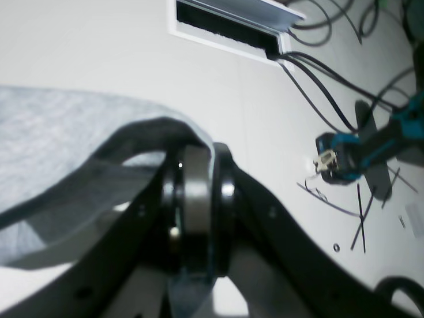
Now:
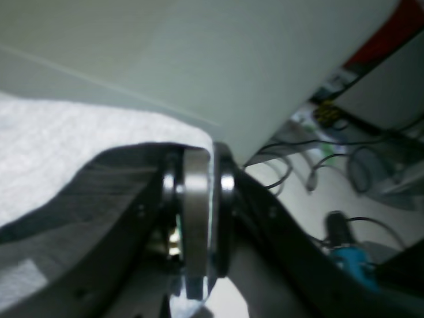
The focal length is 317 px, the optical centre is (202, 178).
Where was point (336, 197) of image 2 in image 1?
[390, 46]
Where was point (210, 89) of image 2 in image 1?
out of view
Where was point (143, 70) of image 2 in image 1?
out of view
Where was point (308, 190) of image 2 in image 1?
[360, 37]
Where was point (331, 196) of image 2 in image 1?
[385, 45]
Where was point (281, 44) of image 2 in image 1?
out of view
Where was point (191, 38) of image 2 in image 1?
out of view
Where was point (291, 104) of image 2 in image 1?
out of view
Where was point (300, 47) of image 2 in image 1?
out of view
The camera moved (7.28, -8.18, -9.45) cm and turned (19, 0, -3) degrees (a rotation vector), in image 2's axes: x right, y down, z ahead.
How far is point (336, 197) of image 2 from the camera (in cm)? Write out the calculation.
In image 1: (390, 46)
Lens distortion: small
Corrected for the turn = (390, 46) rotated by (-19, 0, 3) degrees = (380, 167)
Shift in x = 380 - 336 = 44 px
Pixels from centre = 380 - 202 = 178 px
Depth = (focal length * move right - pixels from centre * move ahead) / shift = (317 * 7.28 - 178 * (-9.45)) / 44 = (2307.76 - (-1682.1)) / 44 = 3989.86 / 44 = 90.7 cm
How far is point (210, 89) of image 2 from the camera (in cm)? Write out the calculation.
In image 1: out of view, so can't triangulate
Depth ≈ 57.0 cm
